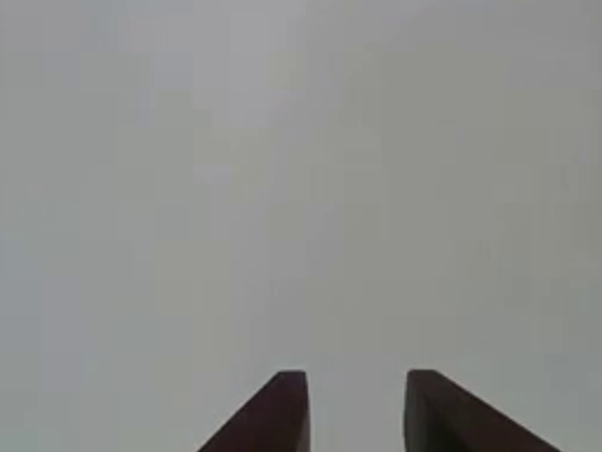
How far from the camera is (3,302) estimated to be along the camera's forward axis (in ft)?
0.972

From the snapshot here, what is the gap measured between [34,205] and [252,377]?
12.1 cm

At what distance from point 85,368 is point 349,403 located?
0.099 metres

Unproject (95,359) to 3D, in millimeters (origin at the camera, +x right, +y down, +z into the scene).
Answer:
(-77, 50, 286)

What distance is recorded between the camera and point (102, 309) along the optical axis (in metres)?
0.300

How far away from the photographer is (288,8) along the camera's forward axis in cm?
42.0

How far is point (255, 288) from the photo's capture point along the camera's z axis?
1.030 feet

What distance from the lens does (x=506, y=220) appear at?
35.1 centimetres

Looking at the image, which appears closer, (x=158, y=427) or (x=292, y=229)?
(x=158, y=427)

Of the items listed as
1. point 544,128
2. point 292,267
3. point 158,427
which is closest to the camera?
point 158,427

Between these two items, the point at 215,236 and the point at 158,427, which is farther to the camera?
the point at 215,236

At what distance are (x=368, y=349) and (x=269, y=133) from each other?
120 mm

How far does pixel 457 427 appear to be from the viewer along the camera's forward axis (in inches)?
3.37

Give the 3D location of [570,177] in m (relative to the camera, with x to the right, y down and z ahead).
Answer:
(0.129, -0.023, 0.370)

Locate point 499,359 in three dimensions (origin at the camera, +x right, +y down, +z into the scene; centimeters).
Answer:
(8.0, 5.4, 30.6)

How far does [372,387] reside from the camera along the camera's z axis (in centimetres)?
29.2

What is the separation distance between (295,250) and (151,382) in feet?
0.276

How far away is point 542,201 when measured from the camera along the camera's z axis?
36.0 cm

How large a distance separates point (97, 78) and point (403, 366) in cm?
20.1

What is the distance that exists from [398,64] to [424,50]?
0.75 inches

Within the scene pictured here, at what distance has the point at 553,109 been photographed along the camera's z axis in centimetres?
39.7

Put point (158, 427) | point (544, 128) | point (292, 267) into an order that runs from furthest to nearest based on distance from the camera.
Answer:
point (544, 128)
point (292, 267)
point (158, 427)

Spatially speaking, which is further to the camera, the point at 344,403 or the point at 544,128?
the point at 544,128
